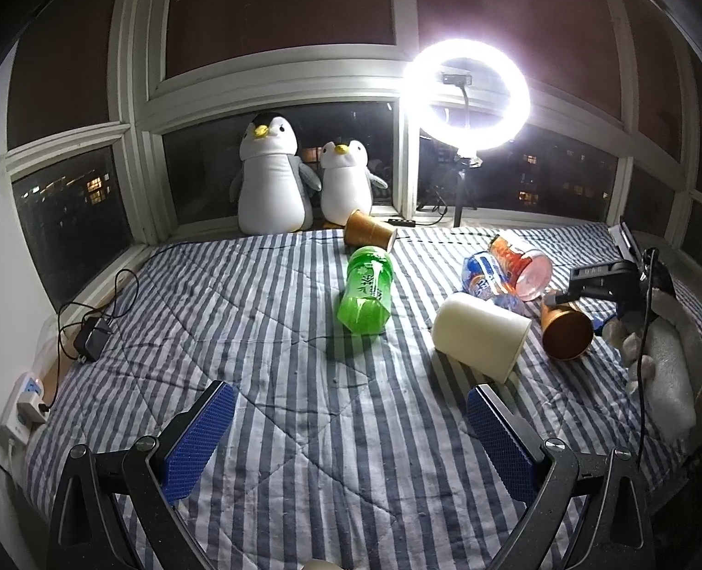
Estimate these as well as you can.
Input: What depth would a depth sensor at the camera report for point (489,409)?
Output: Roughly 88 millimeters
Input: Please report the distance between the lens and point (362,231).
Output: Roughly 502 millimeters
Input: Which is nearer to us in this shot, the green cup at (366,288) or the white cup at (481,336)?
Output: The white cup
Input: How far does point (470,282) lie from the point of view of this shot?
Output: Roughly 367 millimeters
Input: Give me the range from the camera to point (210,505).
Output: Roughly 158 millimeters
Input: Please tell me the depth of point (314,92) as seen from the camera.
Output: Roughly 539 millimeters
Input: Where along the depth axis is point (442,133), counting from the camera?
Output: Roughly 538 millimeters
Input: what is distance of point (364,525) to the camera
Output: Roughly 153 millimeters
